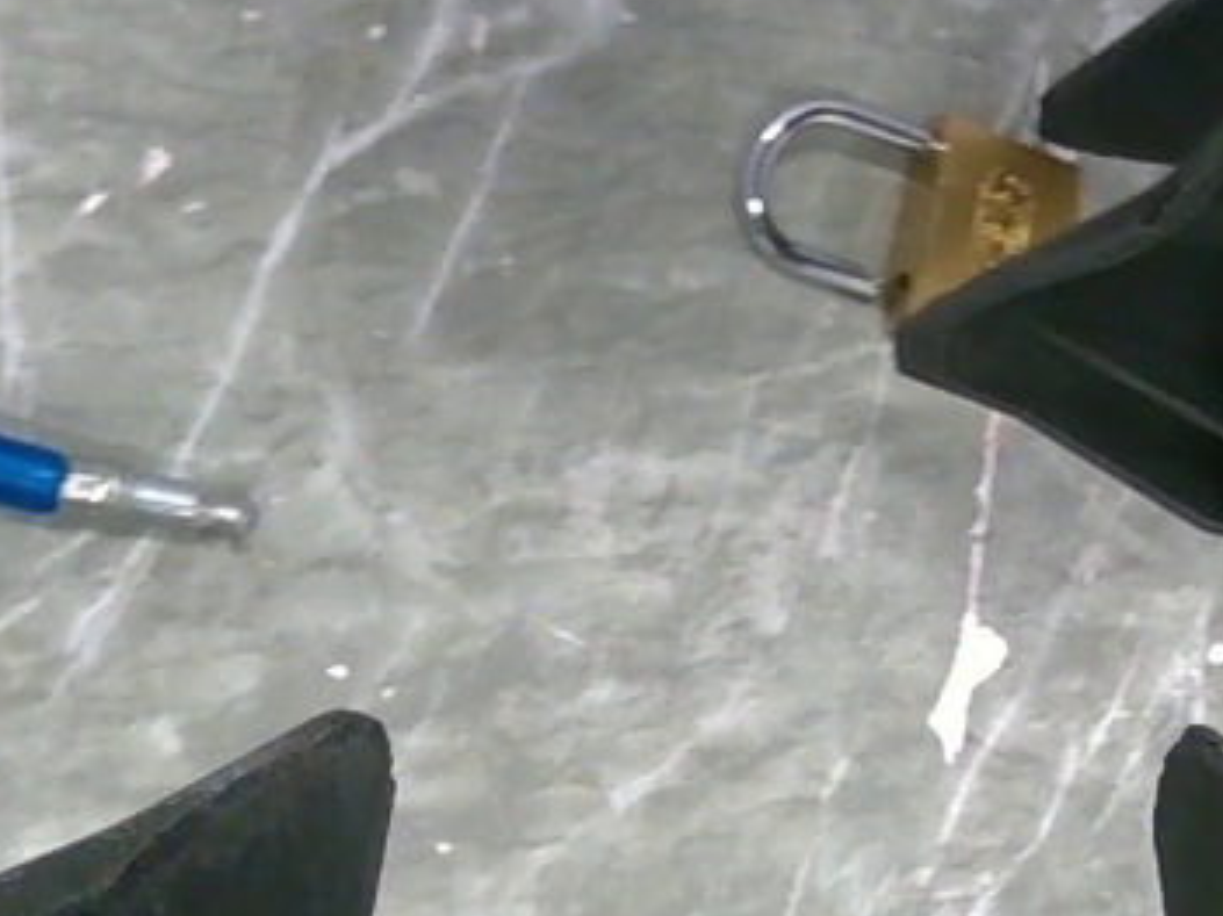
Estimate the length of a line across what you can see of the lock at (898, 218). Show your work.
Real size ≈ 4.5 cm
Edge pixels: (868, 298), (937, 119)
Size in pixels = √((937 - 868)² + (298 - 119)²) = 192 px
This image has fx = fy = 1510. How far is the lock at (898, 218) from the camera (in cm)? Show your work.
Depth = focal length × real size / size in pixels = 1510 × 4.5 / 192 = 35.4 cm
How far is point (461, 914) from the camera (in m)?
0.322
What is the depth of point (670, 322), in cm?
32.7
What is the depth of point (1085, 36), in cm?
36.8
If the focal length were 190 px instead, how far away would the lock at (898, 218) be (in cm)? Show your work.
Depth = focal length × real size / size in pixels = 190 × 4.5 / 192 = 4.5 cm
